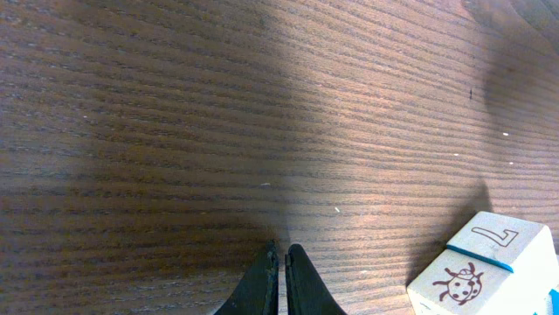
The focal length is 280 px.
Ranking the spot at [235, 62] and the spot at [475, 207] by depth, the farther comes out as the spot at [475, 207].
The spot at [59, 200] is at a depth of 7.3 cm.
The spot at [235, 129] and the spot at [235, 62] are 2.2 cm apart.
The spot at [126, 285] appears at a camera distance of 8.1 cm.
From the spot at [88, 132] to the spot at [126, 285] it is 4.4 cm.
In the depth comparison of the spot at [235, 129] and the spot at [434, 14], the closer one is the spot at [235, 129].
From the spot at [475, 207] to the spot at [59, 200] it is 18.2 cm.
